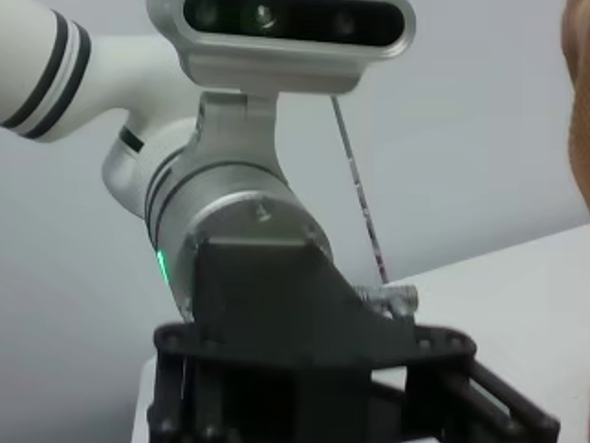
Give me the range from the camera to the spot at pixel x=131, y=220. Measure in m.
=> 0.82 m.
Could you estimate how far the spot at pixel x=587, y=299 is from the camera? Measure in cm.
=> 68 cm.
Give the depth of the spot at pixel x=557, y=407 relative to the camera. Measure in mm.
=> 552 mm.
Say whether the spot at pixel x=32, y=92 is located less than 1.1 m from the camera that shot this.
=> Yes.
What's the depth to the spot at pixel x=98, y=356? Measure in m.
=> 0.84 m.
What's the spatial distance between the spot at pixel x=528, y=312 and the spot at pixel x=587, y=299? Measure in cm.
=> 4 cm.
